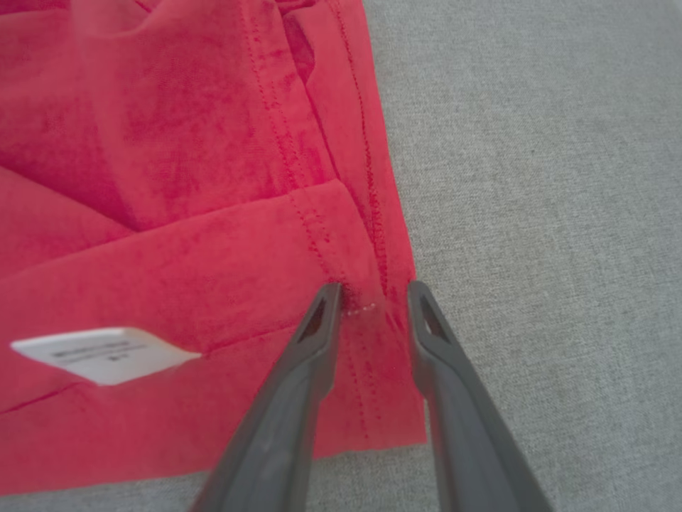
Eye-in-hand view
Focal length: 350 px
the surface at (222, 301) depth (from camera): 13.0 cm
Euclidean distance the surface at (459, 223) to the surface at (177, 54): 13.8 cm
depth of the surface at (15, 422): 12.4 cm
